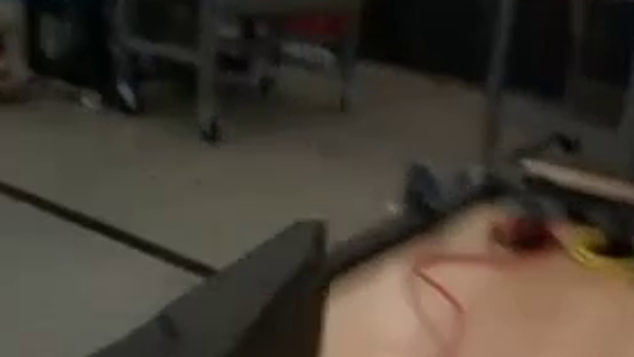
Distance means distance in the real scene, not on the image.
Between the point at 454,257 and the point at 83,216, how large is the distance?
7.181 feet

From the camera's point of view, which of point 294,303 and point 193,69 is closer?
point 294,303

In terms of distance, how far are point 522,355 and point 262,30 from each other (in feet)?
12.964

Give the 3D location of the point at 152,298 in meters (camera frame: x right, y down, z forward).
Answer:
(-0.441, 0.326, 2.149)

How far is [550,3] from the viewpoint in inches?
144.33

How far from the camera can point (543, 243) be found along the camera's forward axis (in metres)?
0.689

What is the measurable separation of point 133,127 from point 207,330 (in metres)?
3.751

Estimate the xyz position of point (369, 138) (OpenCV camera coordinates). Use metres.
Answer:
(0.274, -0.203, 3.737)

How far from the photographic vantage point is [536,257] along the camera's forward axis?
2.194 ft

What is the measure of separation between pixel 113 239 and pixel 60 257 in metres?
0.188

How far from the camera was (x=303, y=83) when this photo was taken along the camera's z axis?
4.861 metres

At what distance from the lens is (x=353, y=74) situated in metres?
4.563

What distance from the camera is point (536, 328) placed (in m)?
0.542

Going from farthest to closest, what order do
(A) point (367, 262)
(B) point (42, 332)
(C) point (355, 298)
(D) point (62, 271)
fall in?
(D) point (62, 271) → (B) point (42, 332) → (A) point (367, 262) → (C) point (355, 298)

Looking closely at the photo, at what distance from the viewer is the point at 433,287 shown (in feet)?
1.972

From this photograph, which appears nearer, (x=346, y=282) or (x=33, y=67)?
(x=346, y=282)

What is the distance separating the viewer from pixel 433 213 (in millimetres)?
717

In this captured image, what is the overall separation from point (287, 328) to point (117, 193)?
288.7 cm

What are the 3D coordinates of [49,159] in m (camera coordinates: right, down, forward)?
(-1.071, -0.086, 3.201)

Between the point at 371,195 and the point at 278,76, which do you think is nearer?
the point at 371,195

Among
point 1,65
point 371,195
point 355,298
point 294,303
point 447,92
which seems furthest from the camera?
point 447,92

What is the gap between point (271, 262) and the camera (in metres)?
0.093

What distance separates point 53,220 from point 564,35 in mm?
2520
